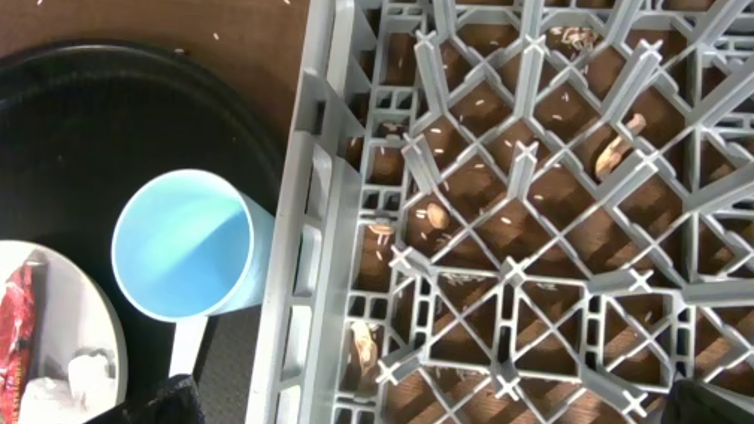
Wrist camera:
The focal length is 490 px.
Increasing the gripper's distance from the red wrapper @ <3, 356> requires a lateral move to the right.
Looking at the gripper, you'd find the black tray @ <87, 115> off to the left in this shot.
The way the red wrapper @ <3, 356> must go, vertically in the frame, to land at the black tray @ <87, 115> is up.
